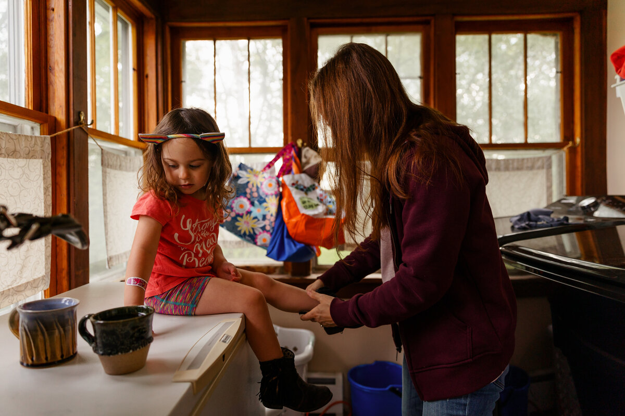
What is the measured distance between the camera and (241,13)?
7.57ft

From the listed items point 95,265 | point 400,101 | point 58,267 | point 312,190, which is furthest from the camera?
point 312,190

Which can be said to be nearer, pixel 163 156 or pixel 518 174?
pixel 163 156

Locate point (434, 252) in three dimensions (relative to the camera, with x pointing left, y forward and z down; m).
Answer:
(-0.24, 0.78, 0.09)

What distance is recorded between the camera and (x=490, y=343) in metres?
0.83

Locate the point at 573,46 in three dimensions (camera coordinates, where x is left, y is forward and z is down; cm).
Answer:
(-156, 236, -97)

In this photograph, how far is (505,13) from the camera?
2275mm

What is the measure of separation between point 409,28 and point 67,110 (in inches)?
73.8

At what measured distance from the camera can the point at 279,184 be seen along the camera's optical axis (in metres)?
2.19

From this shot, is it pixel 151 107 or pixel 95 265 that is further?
pixel 151 107

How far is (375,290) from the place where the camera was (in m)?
0.90

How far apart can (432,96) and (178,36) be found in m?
1.57

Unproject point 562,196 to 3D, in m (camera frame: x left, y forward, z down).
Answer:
(-1.51, 2.39, -0.07)

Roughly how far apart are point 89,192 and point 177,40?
46.1 inches

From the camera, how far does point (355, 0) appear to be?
7.51 ft

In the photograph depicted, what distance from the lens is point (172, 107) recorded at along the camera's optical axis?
239cm

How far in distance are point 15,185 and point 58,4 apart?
72 cm

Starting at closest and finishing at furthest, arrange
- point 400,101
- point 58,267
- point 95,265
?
point 400,101
point 58,267
point 95,265

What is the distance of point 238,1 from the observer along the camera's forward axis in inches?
90.7

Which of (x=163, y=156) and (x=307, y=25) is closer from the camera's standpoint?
(x=163, y=156)

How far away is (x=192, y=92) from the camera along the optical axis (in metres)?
2.44

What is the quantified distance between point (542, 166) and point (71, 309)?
2.51 meters

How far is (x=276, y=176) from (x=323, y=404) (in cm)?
134
